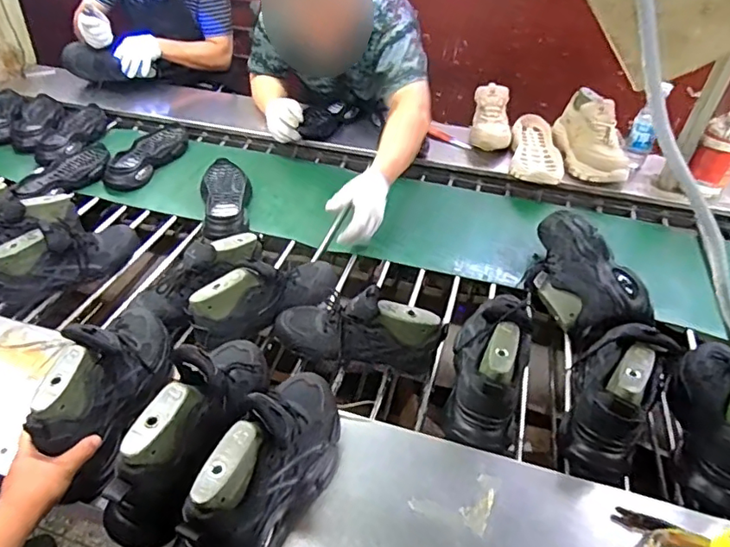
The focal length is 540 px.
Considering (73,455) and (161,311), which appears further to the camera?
(161,311)

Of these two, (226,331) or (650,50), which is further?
(226,331)

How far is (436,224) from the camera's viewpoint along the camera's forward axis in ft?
4.27

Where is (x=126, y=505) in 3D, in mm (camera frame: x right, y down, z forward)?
(-263, 255, 577)

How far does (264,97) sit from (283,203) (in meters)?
0.57

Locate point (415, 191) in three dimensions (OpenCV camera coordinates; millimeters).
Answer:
(125, -209, 1400)

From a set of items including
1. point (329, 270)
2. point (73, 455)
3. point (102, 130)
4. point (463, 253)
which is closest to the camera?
point (73, 455)

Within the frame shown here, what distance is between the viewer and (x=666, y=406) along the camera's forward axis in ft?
2.98

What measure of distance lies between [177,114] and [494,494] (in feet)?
6.10

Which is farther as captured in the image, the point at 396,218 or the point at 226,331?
the point at 396,218

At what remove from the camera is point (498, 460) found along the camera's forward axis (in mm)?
757

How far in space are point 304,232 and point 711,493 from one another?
0.91m

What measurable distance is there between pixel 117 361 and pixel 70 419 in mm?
100

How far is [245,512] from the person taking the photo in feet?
1.88

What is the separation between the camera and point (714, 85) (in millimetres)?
1307

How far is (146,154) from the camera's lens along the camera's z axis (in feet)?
4.87

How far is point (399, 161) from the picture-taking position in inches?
49.22

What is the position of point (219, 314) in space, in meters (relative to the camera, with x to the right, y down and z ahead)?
(-0.245, 0.069, 0.891)

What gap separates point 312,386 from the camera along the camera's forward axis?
2.366ft

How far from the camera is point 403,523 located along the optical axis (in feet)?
2.22

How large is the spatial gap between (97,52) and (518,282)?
5.268ft

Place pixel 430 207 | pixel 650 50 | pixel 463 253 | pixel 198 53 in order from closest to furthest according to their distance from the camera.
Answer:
pixel 650 50, pixel 463 253, pixel 430 207, pixel 198 53

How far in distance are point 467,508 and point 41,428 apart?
1.735ft
